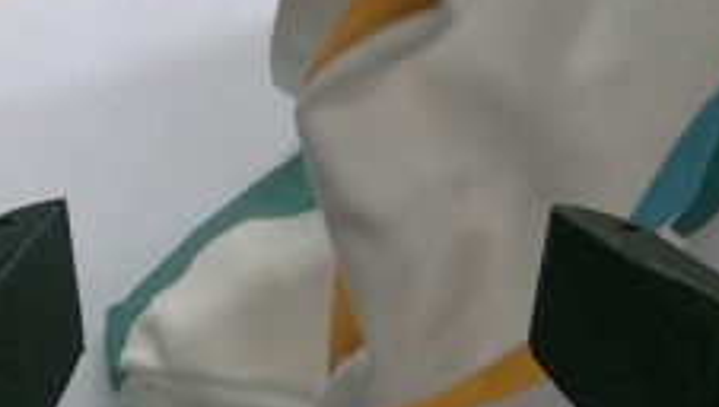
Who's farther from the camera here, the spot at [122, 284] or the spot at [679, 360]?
The spot at [122, 284]

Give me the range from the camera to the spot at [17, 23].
388 mm

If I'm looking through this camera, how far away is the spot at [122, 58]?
387 mm

